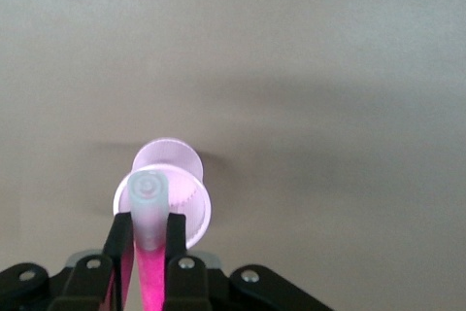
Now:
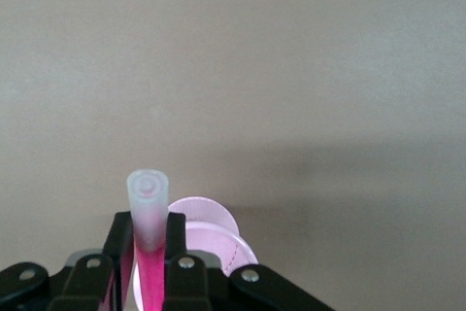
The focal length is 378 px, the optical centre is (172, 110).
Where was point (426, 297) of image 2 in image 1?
[337, 242]
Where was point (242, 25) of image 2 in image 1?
[240, 0]
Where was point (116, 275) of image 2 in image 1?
on the gripper
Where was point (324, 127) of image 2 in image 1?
[291, 101]
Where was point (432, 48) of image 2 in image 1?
[398, 50]
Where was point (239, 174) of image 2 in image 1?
[213, 127]
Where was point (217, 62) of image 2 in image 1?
[213, 30]
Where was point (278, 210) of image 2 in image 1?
[238, 160]
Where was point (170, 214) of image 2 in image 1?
on the gripper
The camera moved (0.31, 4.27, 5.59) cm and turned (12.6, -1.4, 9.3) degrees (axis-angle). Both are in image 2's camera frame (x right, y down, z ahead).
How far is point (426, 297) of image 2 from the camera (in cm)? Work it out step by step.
Match in image 1: (337, 242)
Lens distortion: small
Corrected for the turn = (337, 242) rotated by (-12.6, 1.4, -9.3) degrees = (394, 313)
Shift in x = 394 - 426 = -32 px
Pixels from centre = 394 - 172 = 222 px
Depth = (focal length * move right - pixels from centre * move ahead) / shift = (378 * 0.31 - 222 * 5.59) / (-32) = (117.18 - 1240.98) / (-32) = -1123.8 / (-32) = 35.1 cm
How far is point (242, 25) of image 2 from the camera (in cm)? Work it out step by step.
Match in image 1: (240, 0)
Lens distortion: small
Corrected for the turn = (240, 0) rotated by (-12.6, 1.4, -9.3) degrees = (235, 76)
Shift in y = 76 - 25 = 51 px
Pixels from centre = 76 - 110 = -34 px
Depth = (focal length * move down - pixels from centre * move ahead) / shift = (378 * 4.27 - (-34) * 5.59) / 51 = (1614.06 - (-190.06)) / 51 = 1804.12 / 51 = 35.4 cm
